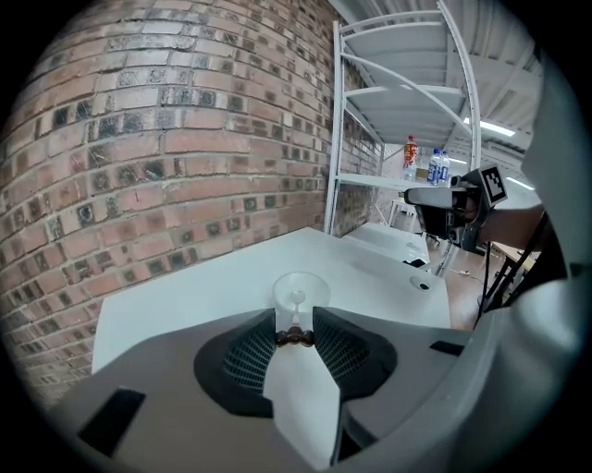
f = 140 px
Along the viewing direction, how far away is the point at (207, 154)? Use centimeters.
It's about 30.0 centimeters away.
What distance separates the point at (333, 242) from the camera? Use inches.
Roughly 21.5 inches from the viewpoint.
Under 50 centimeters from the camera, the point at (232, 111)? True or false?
true
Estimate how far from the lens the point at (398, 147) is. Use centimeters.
The depth is 113.0 centimeters.
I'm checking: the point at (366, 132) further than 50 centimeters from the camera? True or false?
true
